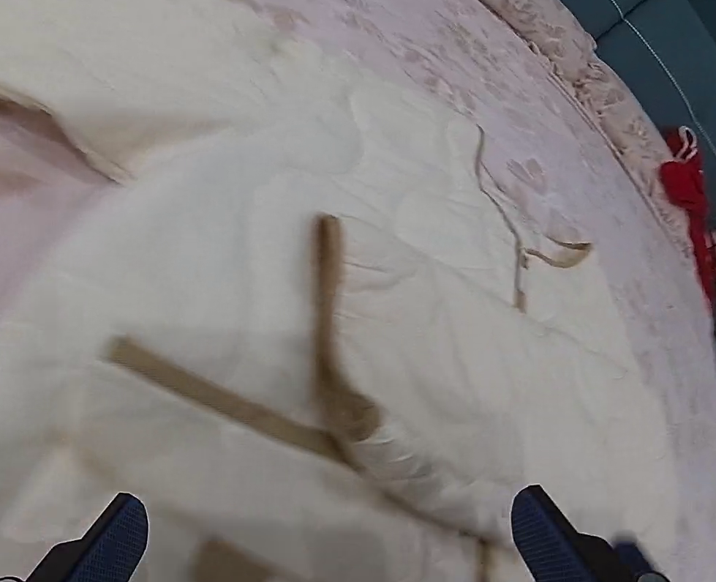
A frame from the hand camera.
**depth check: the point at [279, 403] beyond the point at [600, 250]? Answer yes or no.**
no

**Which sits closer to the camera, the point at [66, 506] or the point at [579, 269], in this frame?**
the point at [66, 506]

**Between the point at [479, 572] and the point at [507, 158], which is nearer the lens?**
the point at [479, 572]

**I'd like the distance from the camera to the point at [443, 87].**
0.49 m

